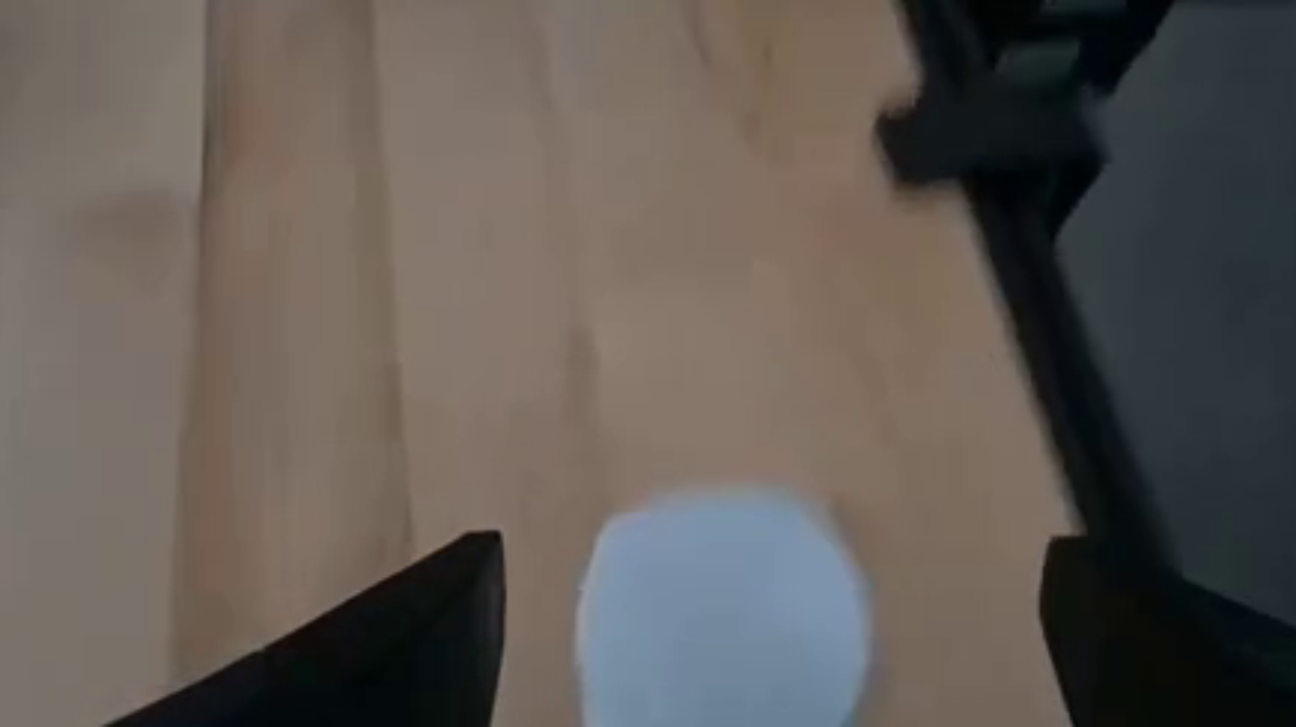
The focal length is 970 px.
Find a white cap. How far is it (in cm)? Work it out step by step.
Location: (728, 594)
Edges: (579, 664), (865, 664)
Span in pixels = 865 − 579 = 286 px
True span ≈ 3.7 cm
Distance from the camera = focal length × true span ÷ span in pixels = 970 × 3.7 ÷ 286 = 12.5 cm
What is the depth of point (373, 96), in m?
0.258
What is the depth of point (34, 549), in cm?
20.5
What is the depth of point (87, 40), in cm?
25.8
